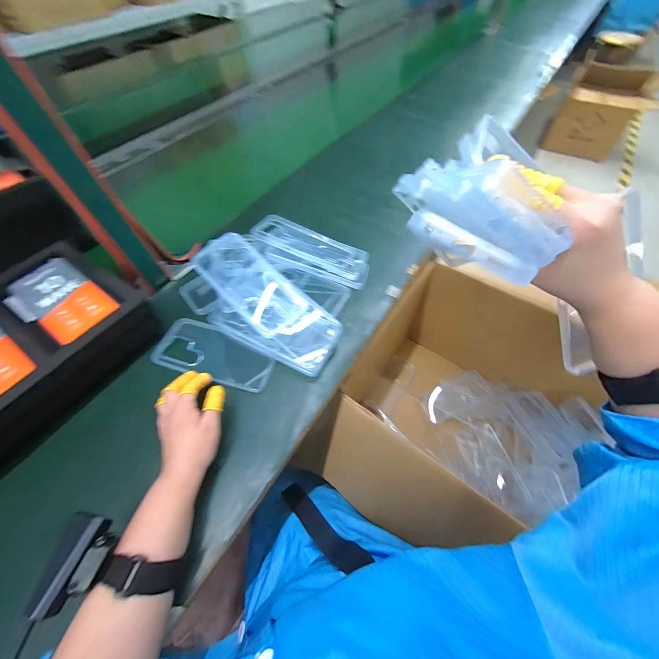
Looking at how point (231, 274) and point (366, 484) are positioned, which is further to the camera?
point (366, 484)

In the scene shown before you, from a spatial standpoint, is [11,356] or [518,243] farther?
[11,356]

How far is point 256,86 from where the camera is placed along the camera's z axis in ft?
3.224

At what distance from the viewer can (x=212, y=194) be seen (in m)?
1.114

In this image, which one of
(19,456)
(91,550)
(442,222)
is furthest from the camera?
(19,456)

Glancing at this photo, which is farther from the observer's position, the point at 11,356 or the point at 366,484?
the point at 366,484

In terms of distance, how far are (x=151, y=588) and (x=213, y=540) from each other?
0.208 ft

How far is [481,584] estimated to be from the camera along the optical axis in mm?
199

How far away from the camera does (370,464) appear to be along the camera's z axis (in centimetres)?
46.0

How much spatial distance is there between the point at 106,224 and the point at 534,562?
0.593 metres

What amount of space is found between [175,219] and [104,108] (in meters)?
1.067

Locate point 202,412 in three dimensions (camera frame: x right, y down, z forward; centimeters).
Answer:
(-15.4, 10.0, 33.6)

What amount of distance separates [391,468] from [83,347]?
0.454m

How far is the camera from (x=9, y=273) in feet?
1.378

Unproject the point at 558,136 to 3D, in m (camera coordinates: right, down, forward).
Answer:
(1.681, -1.415, 2.030)

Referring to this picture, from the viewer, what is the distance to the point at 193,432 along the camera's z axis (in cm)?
31.5

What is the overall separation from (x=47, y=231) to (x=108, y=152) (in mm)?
471

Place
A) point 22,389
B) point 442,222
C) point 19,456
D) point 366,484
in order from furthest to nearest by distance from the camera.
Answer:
point 366,484
point 19,456
point 22,389
point 442,222

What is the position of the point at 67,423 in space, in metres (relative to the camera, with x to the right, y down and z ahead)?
(-0.352, 0.126, 0.372)

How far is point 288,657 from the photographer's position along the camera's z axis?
18.7cm

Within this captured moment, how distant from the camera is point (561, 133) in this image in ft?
6.616

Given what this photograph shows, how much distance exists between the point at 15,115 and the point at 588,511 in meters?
0.610

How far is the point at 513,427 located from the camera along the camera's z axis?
65.2 centimetres
